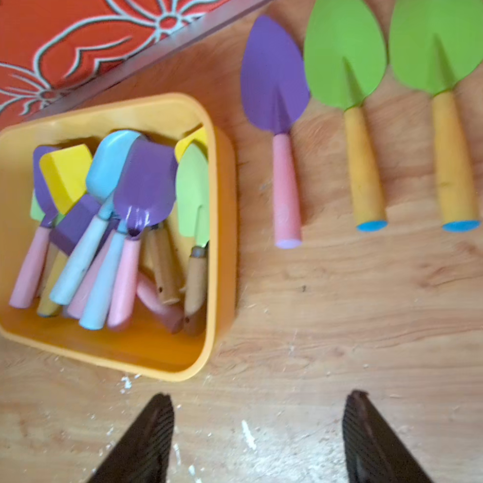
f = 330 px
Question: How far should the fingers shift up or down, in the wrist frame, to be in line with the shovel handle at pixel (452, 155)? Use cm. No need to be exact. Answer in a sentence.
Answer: It's 2cm up.

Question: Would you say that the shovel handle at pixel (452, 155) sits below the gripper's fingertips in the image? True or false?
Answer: False.

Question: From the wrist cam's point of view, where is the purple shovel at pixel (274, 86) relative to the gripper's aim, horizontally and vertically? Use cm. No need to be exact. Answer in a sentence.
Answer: I'd say 1cm right and 6cm up.

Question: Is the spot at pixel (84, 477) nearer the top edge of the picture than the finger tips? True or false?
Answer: False.

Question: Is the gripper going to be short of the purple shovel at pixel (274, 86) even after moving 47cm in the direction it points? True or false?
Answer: false

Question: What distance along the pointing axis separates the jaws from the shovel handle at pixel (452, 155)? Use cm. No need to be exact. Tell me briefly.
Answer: Around 18cm to go.

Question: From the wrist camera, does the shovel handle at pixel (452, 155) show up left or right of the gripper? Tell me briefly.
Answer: Should be right.

